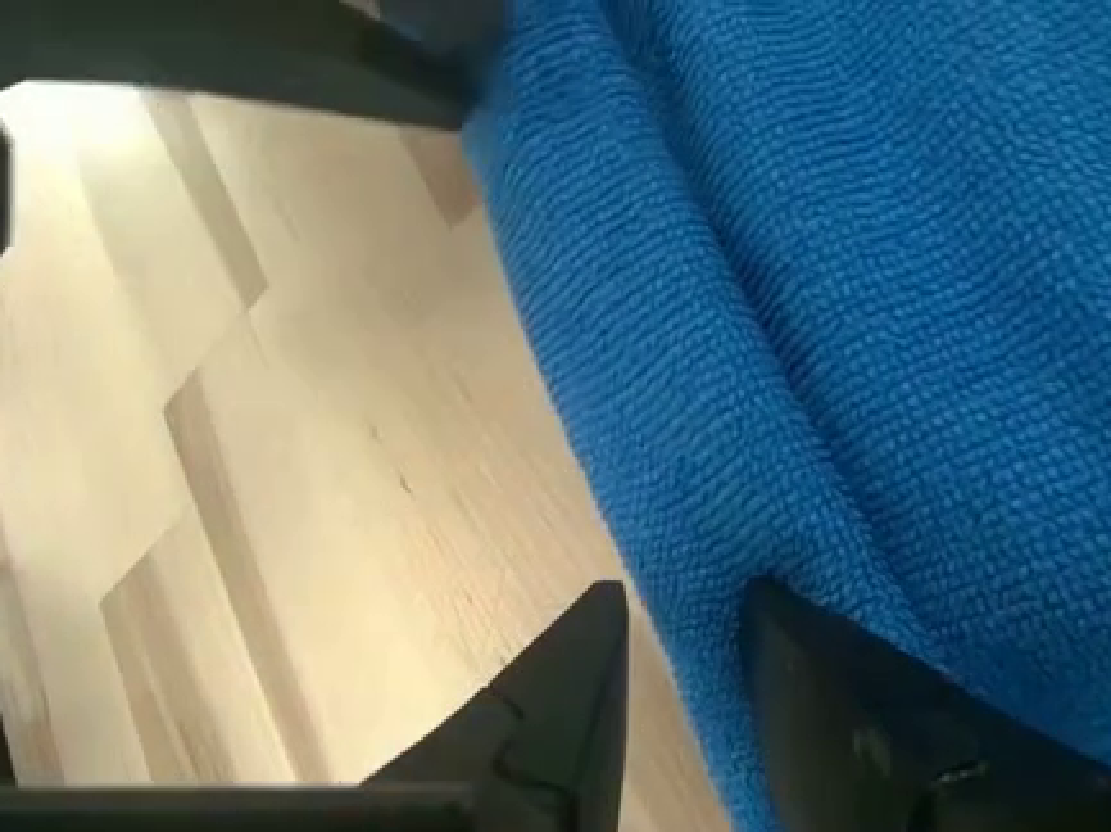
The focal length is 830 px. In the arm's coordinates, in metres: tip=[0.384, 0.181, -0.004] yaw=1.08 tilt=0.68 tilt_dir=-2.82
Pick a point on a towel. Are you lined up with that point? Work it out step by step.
Towel: pixel (686, 658)
Spot straight below the gripper: (683, 605)
Offset right in the image ≈ 0.000 m
Offset up in the image ≈ -0.007 m
Image right, in the arm's axes = (cos(yaw), sin(yaw)) = (cos(1.08), sin(1.08)) = (0.471, 0.882)
Image up, in the arm's axes = (-sin(yaw), cos(yaw)) = (-0.882, 0.471)
Move = offset right * image right + offset up * image up = 0.000 * (0.471, 0.882) + (-0.007) * (-0.882, 0.471) = (0.006, -0.003) m
New position = tip + move = (0.384, 0.181) + (0.006, -0.003) = (0.390, 0.178) m
Distance to move = sqrt(0.006^2 + (-0.003)^2) = 0.007 m
Lined up (within 0.02 m)? 0.007 < 0.02, so yes
